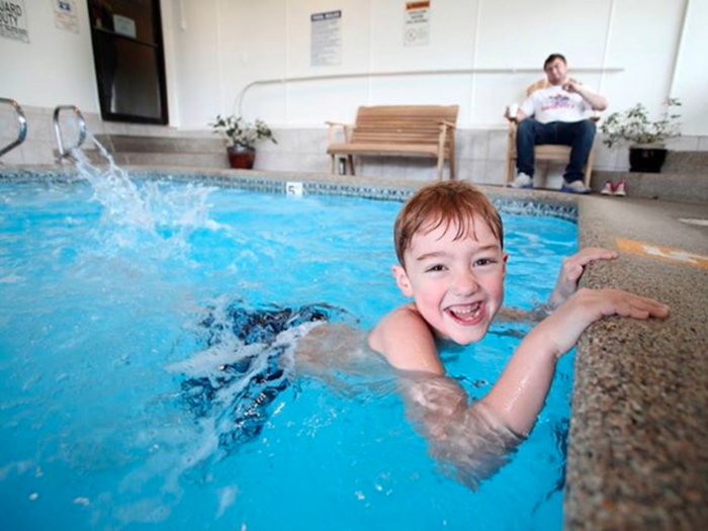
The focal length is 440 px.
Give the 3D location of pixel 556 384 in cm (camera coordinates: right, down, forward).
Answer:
(59, 35, 127)

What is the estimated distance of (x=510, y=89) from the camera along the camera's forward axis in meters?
6.12

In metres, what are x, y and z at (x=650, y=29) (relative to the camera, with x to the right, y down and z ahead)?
(3.55, -2.82, 5.23)

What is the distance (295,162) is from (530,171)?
434cm

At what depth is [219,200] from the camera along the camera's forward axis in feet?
16.8

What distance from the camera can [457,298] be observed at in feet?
3.40

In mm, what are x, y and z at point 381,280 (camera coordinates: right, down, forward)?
(161, 88, 2525)

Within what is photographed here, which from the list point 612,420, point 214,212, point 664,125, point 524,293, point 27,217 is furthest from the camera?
point 664,125

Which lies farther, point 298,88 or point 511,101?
point 298,88

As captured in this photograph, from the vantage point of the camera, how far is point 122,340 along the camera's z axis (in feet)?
5.35

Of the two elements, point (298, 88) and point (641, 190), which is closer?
point (641, 190)

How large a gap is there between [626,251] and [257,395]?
1.27 metres

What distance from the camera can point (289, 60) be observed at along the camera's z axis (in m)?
7.68

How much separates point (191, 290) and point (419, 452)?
161cm

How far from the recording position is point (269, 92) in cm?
802

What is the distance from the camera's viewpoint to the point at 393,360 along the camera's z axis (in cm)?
120

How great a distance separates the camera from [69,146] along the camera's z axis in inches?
284

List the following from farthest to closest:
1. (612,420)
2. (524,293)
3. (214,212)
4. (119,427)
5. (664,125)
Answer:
(664,125) → (214,212) → (524,293) → (119,427) → (612,420)

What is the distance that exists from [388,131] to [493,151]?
5.08 ft

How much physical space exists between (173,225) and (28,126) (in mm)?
4769

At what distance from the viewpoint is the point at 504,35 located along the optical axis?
6.00 meters

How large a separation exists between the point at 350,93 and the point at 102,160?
169 inches

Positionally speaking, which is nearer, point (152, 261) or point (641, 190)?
point (152, 261)
